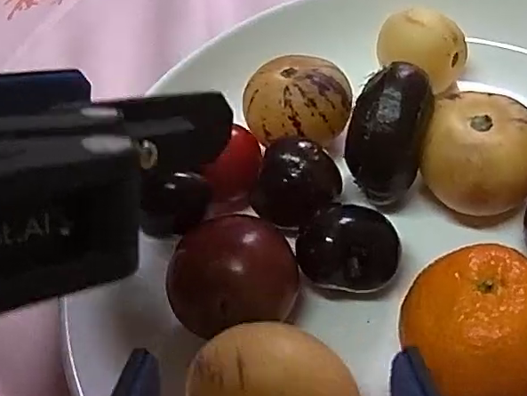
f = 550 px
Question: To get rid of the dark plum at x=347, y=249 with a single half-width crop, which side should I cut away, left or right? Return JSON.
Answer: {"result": "right"}

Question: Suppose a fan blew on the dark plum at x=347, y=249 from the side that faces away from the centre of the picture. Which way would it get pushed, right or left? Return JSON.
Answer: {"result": "left"}

